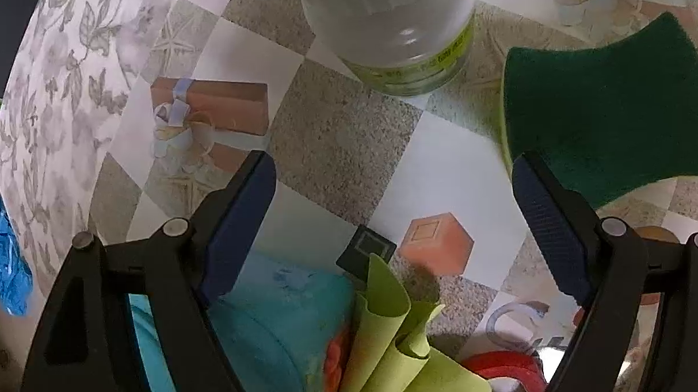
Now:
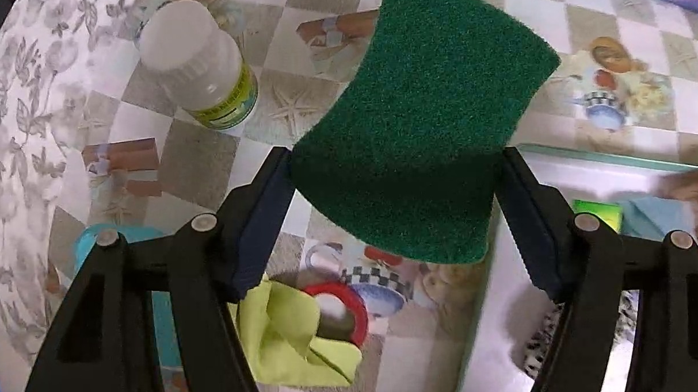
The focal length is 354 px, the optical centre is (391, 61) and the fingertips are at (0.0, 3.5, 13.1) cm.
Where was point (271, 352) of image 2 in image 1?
out of view
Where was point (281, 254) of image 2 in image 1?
[453, 309]
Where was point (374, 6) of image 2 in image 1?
out of view
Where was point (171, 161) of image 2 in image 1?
[291, 126]
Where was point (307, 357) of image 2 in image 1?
out of view
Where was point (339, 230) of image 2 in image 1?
[549, 284]
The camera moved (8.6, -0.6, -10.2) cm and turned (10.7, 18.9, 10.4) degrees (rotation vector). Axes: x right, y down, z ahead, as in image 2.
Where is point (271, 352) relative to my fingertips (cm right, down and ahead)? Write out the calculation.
Same point in image 1: out of view, so can't triangulate
Estimated depth ≈ 16.1 cm
Right of the camera ≈ -7.8 cm
Down from the camera ≈ 18.8 cm
From the fingertips = (right, down, depth) − fingertips = (-7.8, 18.8, 16.1) − (0.0, 3.5, 13.1) = (-7.8, 15.3, 3.0) cm
Is that point where the fingertips would close? no
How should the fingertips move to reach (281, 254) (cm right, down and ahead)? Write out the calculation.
Same point in image 1: (453, 309)
Lens distortion: significant, but it mostly cancels in the depth
Without the rotation = (453, 309) rotated by (-10.7, -18.9, -10.4) degrees = (393, 407)
Disparity in y = 407 − 254 = 153 px
Pixels from centre = 407 − 61 = 346 px
Depth = (focal length × move down − pixels from centre × move ahead) ÷ disparity = (354 × (-0.6) − 346 × (-10.2)) ÷ 153 = (-212.4 − (-3529.2)) ÷ 153 = 3316.8 ÷ 153 = 21.7 cm
Right of the camera ≈ -7.8 cm
Down from the camera ≈ 13.8 cm
From the fingertips = (right, down, depth) − fingertips = (-7.8, 13.8, 21.7) − (0.0, 3.5, 13.1) = (-7.8, 10.3, 8.6) cm
Is that point where the fingertips would close? no
